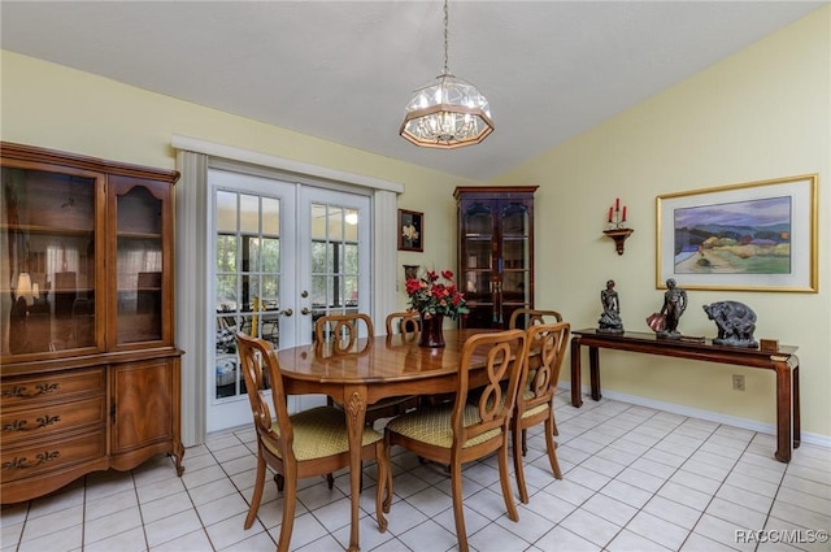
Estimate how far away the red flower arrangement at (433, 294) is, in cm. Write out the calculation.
Edge pixels: (407, 294), (464, 294)
Physical size: about 33.7 cm
Size in pixels = 464 - 407 = 57 px
Focal length: about 390 px
Depth = focal length * physical size / size in pixels = 390 * 33.7 / 57 = 230.6 cm
